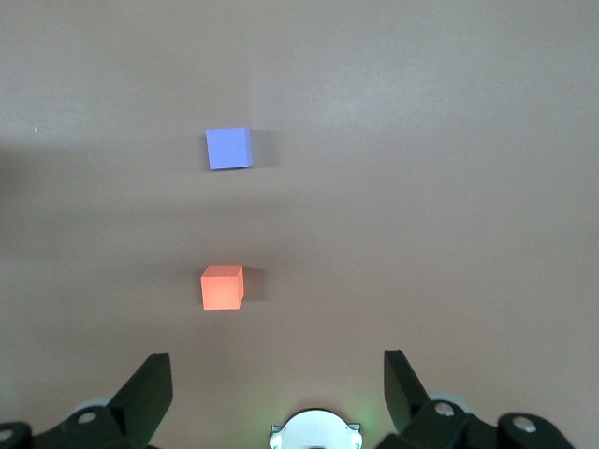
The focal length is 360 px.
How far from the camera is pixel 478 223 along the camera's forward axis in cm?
64.3

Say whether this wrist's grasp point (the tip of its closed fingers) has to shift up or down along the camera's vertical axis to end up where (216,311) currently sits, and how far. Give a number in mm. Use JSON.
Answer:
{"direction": "down", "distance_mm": 105}

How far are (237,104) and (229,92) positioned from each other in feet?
0.074

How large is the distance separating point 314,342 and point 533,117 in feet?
1.822

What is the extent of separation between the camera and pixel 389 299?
2.233 ft

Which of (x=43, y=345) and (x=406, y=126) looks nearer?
(x=406, y=126)

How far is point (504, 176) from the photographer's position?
0.623 meters

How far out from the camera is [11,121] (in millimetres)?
612

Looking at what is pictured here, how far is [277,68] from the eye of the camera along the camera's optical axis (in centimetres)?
58.7

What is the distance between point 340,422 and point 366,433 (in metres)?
0.072

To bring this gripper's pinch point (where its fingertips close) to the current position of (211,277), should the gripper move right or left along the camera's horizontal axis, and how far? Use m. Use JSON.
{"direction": "left", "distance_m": 0.142}

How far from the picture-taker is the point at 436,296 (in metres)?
0.677

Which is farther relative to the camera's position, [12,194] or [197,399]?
[197,399]

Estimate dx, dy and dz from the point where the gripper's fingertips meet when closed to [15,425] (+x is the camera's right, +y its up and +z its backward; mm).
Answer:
(-68, 5, 64)

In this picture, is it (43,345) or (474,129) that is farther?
(43,345)

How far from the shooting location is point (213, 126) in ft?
2.003

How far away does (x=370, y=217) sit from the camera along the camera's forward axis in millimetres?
644

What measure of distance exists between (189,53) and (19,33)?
0.900ft

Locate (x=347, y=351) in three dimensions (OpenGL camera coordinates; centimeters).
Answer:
(9.0, -24.5, -70.7)

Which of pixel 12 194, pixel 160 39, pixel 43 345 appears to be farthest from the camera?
pixel 43 345

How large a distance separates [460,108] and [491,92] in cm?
5.5

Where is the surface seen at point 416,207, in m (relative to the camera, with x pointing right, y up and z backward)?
(0.201, 0.033, -0.638)

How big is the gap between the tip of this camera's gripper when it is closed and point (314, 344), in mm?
569

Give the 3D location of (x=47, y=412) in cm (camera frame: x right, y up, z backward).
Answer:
(-53.3, -39.2, -75.2)

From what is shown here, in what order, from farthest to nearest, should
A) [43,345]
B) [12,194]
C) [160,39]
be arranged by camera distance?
[43,345] > [12,194] > [160,39]

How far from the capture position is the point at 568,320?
68.5 centimetres

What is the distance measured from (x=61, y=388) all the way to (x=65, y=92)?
58.4cm
